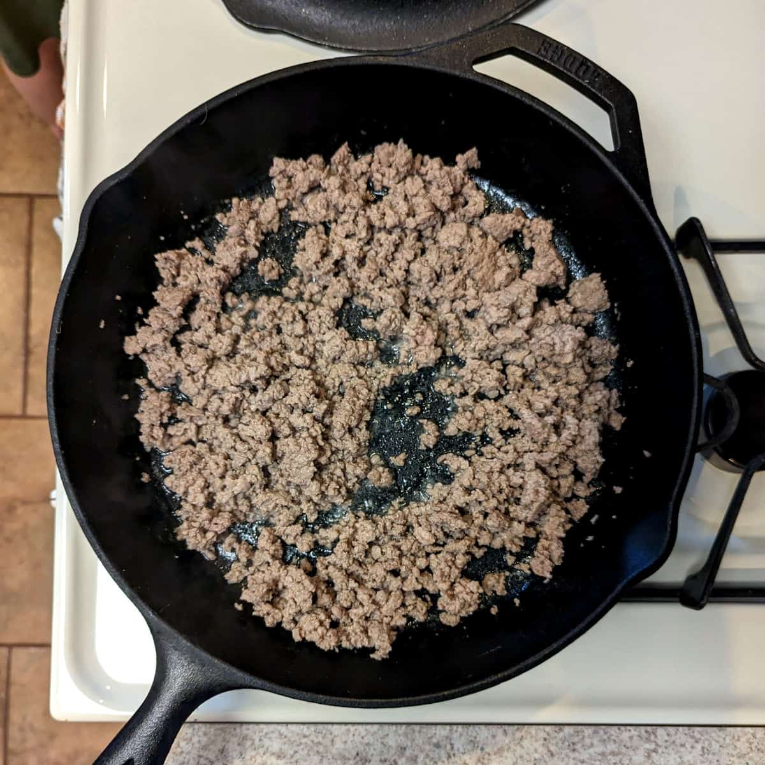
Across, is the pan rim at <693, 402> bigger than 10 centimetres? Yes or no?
Yes
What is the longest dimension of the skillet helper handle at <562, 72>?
9.9 centimetres
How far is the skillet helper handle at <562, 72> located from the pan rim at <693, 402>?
16.7 centimetres
